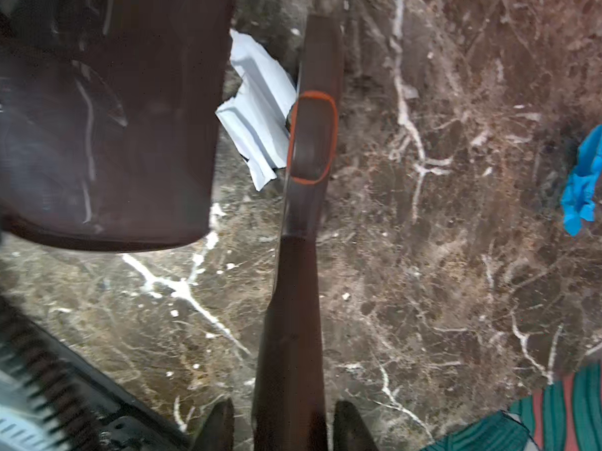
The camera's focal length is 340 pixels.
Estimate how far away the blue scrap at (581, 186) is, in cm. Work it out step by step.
Real size ≈ 9.2 cm
Endpoints: (571, 236), (595, 127)
Apparent size = √((595 − 571)² + (236 − 127)²) = 112 px
Depth = focal length × real size / apparent size = 340 × 9.2 / 112 = 27.9 cm
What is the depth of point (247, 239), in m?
0.275
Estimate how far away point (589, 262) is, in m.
0.356
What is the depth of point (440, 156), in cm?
26.9
